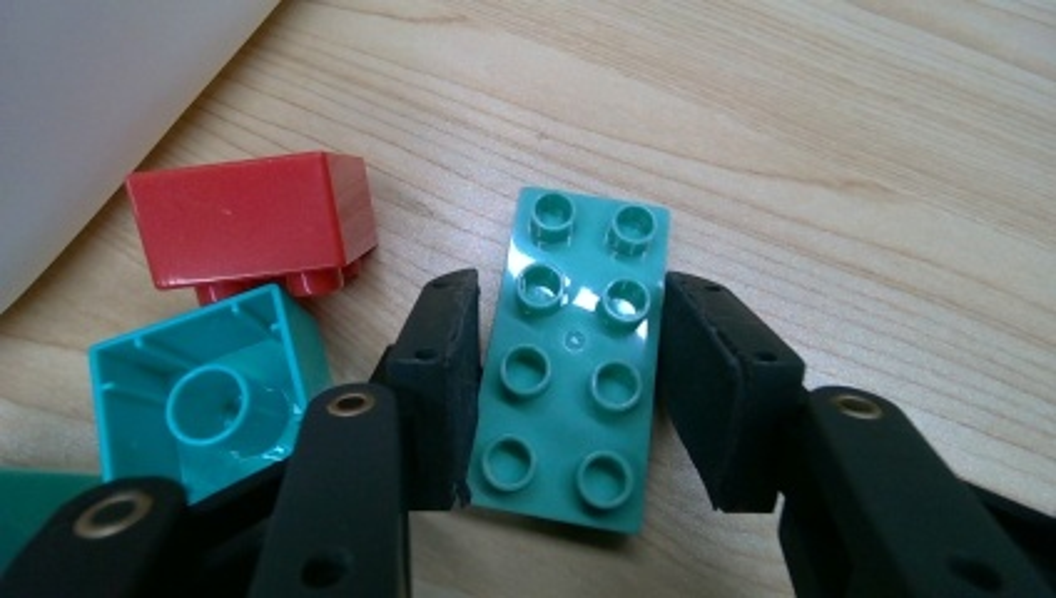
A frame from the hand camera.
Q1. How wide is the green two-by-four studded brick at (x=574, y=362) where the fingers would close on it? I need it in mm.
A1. Close to 29 mm.

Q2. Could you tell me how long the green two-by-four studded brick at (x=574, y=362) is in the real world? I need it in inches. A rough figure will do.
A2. That's around 2 in.

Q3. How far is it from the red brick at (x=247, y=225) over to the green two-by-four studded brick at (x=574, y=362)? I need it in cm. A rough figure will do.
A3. About 6 cm apart.

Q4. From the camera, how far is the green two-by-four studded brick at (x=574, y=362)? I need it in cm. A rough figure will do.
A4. Roughly 9 cm.

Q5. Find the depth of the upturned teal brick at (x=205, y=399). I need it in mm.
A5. Around 90 mm.

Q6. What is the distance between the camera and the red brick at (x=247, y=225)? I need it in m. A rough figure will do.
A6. Approximately 0.09 m.

